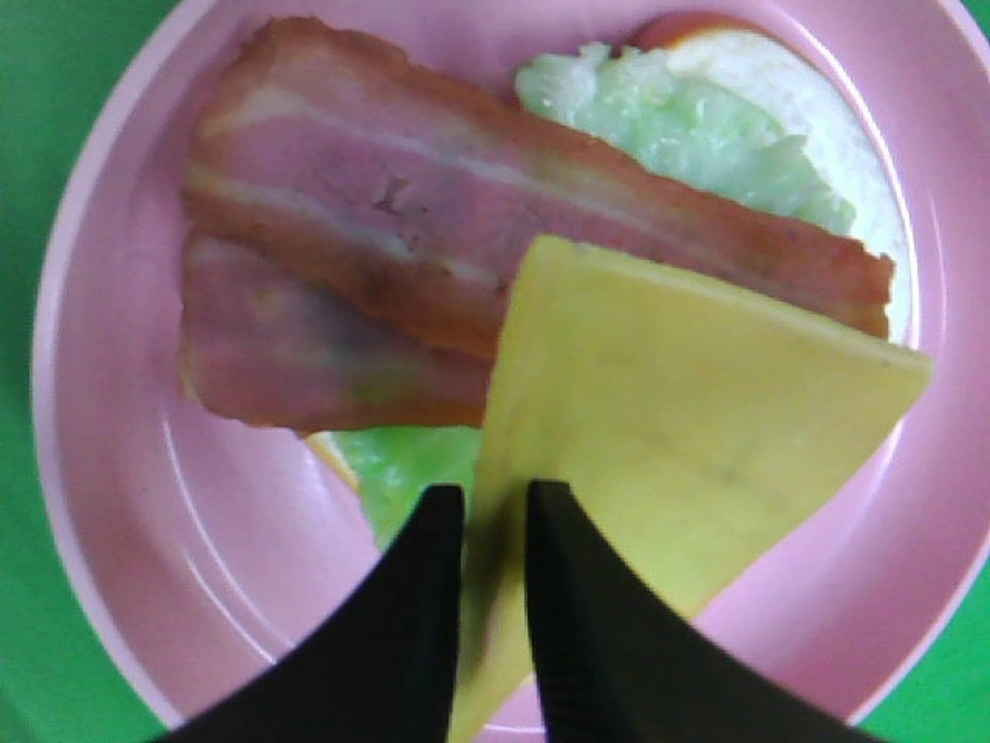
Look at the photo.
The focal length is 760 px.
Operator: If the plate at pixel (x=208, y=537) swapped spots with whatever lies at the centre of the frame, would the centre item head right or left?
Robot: Left
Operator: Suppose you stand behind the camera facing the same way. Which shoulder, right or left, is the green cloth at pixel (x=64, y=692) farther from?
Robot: Right
